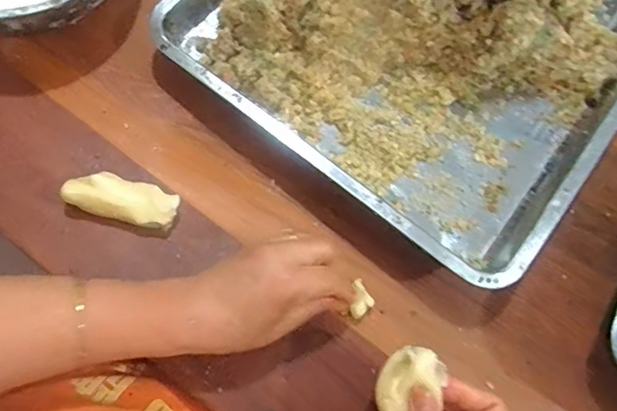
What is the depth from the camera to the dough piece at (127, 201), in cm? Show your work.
Edge pixels: (62, 184), (177, 215)
Real span across the view ≈ 10.4 cm
Span in pixels = √((177 - 62)² + (215 - 184)²) = 119 px
Focal length ≈ 510 px
Depth = focal length × real span / span in pixels = 510 × 10.4 / 119 = 44.6 cm
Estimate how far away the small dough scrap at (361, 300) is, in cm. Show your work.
Edge pixels: (360, 279), (354, 320)
Real span across the view ≈ 3.5 cm
Span in pixels = √((360 - 354)² + (320 - 279)²) = 41 px
Depth = focal length × real span / span in pixels = 510 × 3.5 / 41 = 43.5 cm
